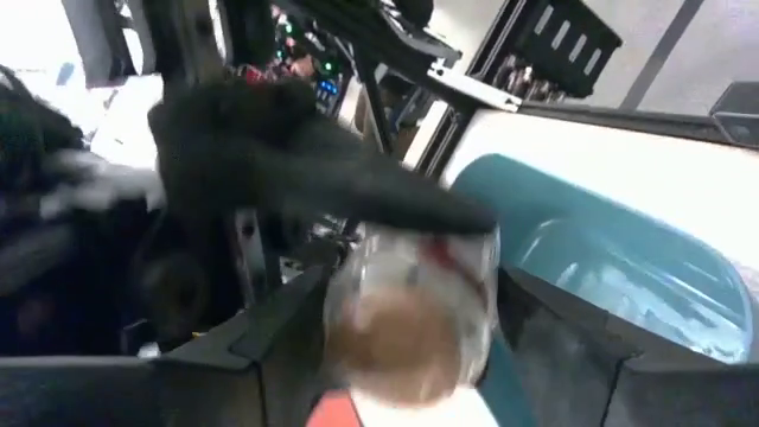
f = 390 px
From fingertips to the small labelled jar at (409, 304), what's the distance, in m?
That's about 0.020 m.
